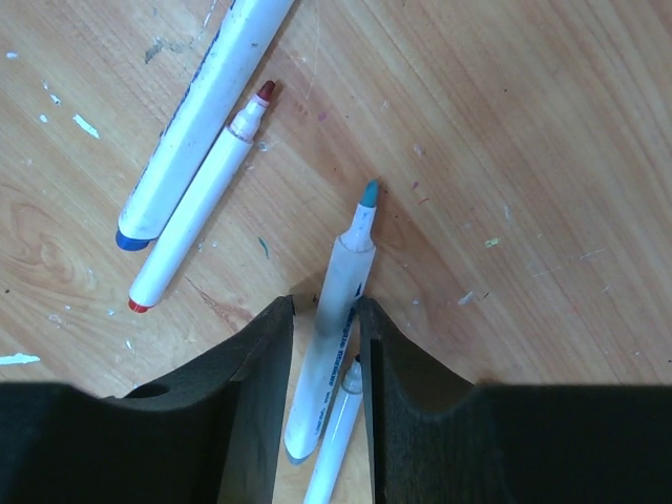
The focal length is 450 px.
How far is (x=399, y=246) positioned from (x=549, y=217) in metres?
0.045

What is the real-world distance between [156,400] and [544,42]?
0.393ft

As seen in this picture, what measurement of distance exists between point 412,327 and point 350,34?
0.092 metres

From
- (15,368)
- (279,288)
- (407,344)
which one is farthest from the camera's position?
(15,368)

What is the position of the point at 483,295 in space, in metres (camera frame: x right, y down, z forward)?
(0.048, 0.014, 0.145)

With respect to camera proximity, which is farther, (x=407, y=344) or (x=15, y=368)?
(x=15, y=368)

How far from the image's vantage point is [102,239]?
15.1 cm

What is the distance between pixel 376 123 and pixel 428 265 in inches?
1.85

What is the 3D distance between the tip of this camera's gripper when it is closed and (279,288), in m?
0.017

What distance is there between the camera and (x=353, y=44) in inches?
4.68

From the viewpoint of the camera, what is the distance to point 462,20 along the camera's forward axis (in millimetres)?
114

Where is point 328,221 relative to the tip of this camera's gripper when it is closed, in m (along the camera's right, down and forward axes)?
(0.001, -0.028, -0.009)

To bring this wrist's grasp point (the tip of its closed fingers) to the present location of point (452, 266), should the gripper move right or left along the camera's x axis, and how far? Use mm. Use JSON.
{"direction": "right", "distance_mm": 40}

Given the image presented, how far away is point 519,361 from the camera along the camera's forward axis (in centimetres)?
15.4

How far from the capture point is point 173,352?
0.549ft

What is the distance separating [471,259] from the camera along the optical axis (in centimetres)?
14.0

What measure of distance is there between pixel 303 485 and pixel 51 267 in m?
0.130

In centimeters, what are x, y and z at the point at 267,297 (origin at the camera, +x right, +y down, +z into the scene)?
(-2.3, 1.5, 15.4)

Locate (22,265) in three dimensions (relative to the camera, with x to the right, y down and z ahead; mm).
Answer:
(-110, 5, 159)

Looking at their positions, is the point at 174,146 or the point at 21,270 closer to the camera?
the point at 174,146

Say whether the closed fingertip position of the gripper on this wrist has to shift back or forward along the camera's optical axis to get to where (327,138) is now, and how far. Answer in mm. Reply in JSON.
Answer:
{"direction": "back", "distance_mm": 20}

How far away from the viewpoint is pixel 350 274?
0.140m

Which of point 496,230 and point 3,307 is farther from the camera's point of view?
point 3,307

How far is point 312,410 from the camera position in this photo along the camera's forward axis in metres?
0.160

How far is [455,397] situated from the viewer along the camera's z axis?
0.070m

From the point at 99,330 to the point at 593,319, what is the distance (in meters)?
0.172

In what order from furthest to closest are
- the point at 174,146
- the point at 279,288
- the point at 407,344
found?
the point at 279,288, the point at 174,146, the point at 407,344
